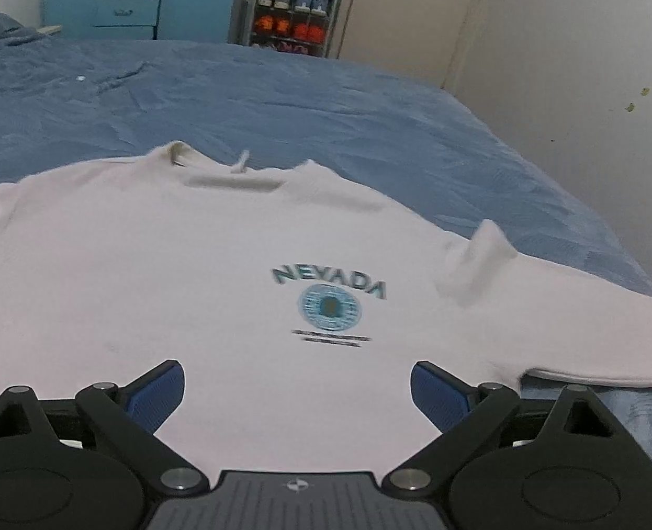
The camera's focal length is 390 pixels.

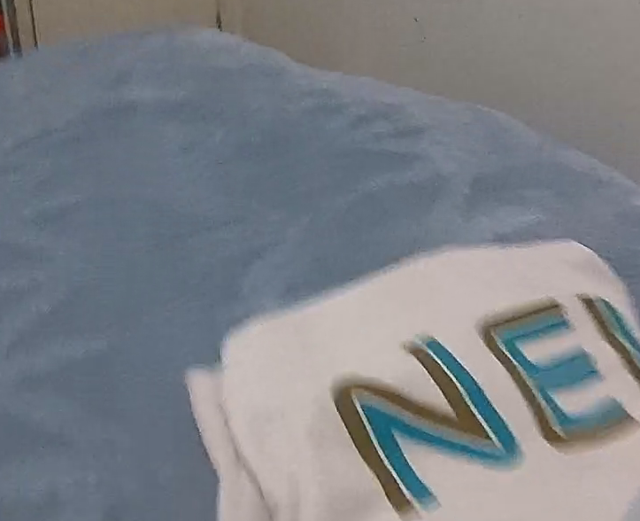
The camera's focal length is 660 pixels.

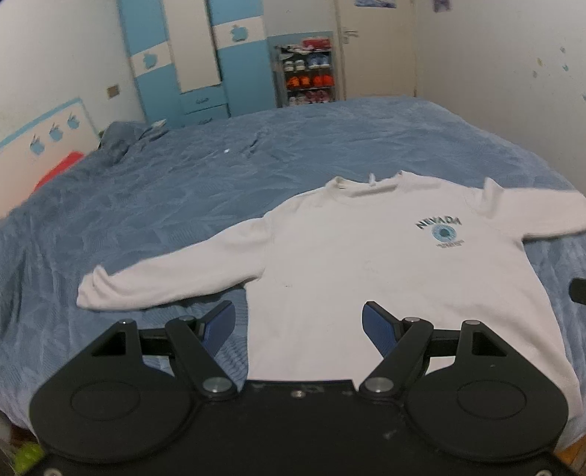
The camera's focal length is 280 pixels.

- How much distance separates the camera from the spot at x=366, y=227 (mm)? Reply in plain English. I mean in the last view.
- That's 543 mm.
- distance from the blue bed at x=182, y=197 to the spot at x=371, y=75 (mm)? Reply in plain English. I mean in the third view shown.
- Straight line: 2579 mm.
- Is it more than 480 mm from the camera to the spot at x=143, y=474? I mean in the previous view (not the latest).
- Nope.
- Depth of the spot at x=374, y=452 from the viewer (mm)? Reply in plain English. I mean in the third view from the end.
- About 201 mm from the camera.
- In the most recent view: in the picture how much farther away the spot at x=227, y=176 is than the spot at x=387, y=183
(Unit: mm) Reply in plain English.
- About 197 mm further away.
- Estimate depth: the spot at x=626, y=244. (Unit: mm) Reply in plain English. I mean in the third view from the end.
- Looks like 1150 mm.
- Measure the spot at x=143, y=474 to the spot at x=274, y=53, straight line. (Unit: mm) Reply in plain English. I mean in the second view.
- Close to 737 mm.
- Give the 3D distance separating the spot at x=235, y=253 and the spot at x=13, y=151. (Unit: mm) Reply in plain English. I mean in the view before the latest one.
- About 348 mm, straight-line.
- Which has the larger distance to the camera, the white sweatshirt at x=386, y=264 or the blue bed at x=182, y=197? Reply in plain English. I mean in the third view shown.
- That would be the blue bed.
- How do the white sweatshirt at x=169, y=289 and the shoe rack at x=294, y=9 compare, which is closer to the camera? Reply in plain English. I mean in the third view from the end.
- The white sweatshirt is the nearer one.
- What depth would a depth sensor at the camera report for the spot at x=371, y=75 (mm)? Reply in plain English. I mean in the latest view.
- Its depth is about 2469 mm.
